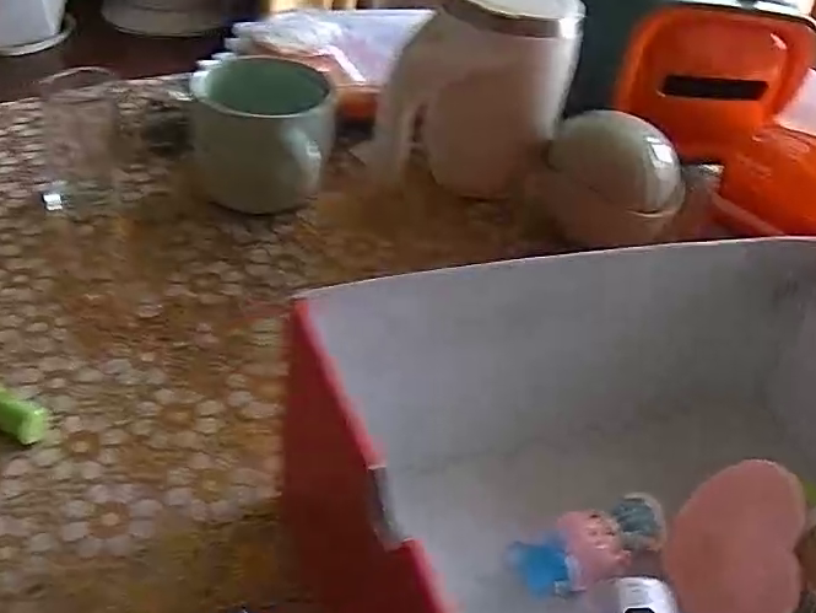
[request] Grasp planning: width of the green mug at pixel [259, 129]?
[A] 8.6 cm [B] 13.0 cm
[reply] A
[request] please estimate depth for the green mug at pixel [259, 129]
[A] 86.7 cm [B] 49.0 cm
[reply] B
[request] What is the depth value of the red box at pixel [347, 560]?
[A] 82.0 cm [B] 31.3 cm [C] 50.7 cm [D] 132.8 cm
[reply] B
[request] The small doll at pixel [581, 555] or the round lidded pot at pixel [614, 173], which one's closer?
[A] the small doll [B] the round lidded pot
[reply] A
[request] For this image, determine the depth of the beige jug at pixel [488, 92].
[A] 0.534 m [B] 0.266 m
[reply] A
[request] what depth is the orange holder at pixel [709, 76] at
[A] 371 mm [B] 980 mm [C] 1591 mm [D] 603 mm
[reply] D
